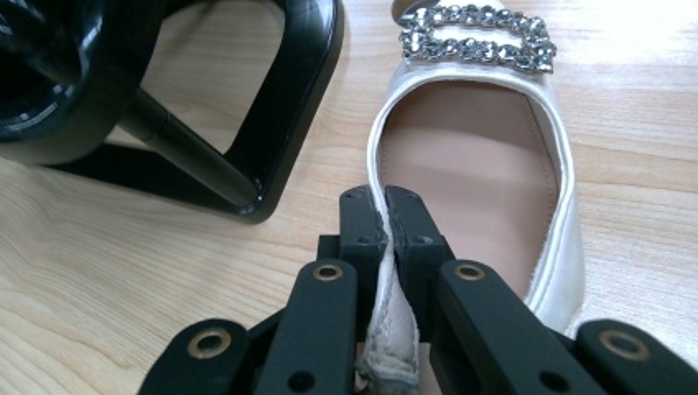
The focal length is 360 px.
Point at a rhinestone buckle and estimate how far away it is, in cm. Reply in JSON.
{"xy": [527, 58], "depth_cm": 12.0}
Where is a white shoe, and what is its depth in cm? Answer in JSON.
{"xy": [468, 145], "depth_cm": 16.2}
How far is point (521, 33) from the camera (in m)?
0.125
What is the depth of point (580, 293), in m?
0.117
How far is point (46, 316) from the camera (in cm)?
22.0
